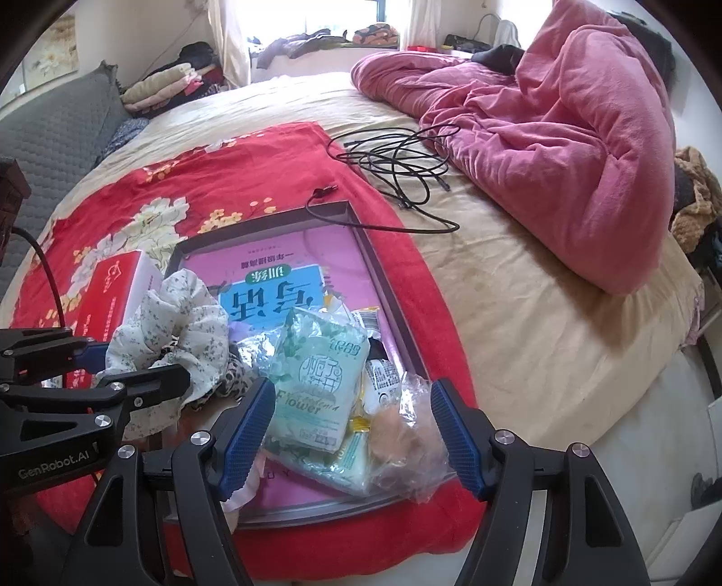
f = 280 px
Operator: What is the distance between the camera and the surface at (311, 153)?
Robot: 0.482 meters.
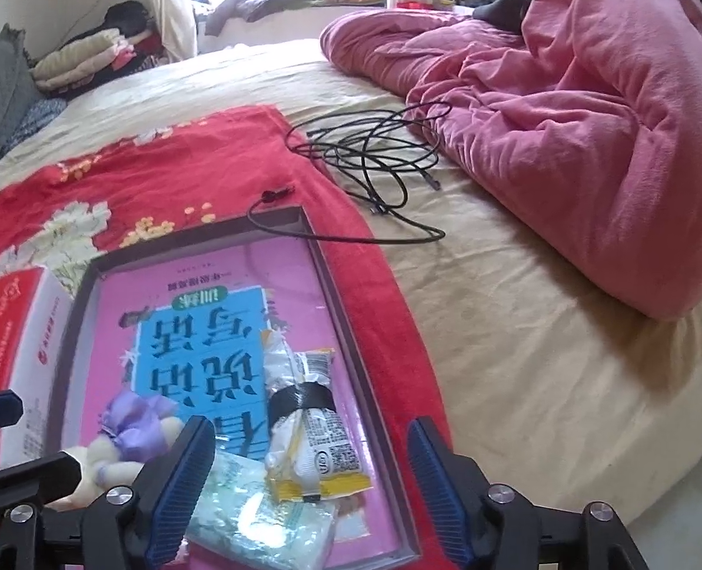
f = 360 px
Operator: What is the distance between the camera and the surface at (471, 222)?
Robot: 0.386 meters.
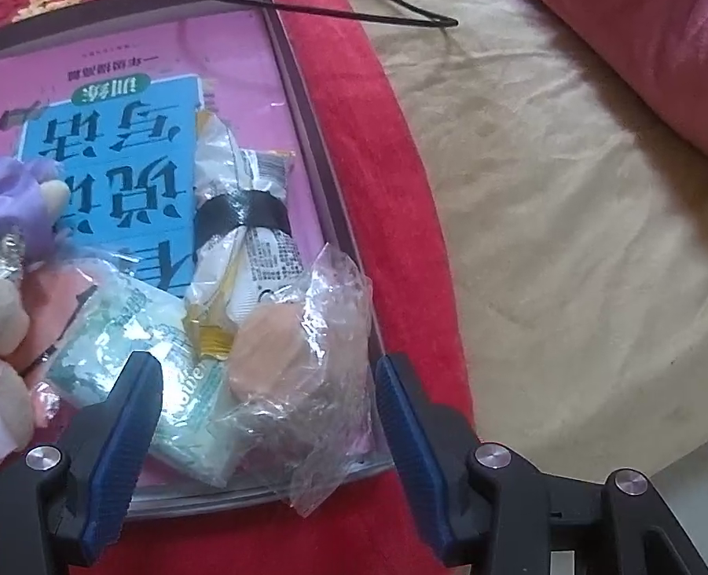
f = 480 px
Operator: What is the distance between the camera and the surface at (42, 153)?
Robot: 0.227 meters.
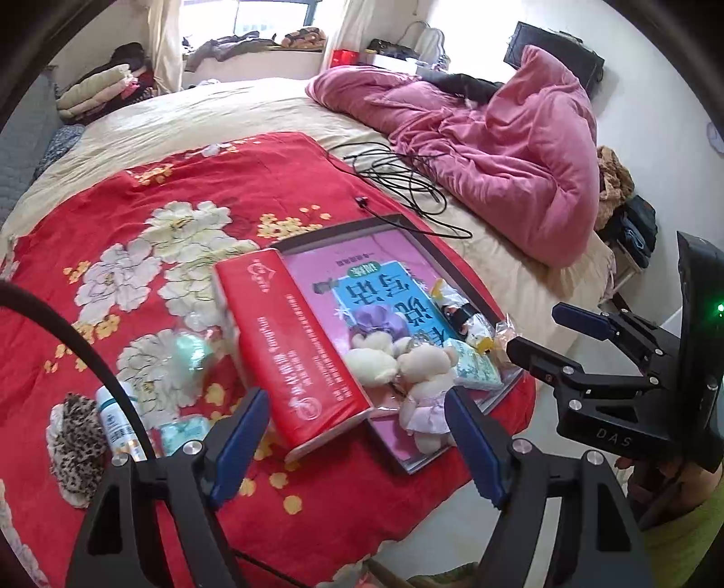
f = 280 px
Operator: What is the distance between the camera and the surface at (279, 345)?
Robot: 0.204 meters.
